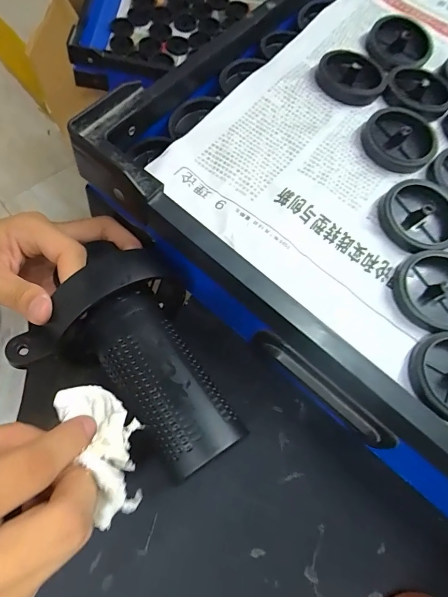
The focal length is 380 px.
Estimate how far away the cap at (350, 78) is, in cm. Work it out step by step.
Endpoints: (314, 79), (385, 79)
Actual size ≈ 5.6 cm
Size in the image = 385 - 314 = 71 px
Distance = focal length × actual size / size in the image = 380 × 5.6 / 71 = 30.0 cm
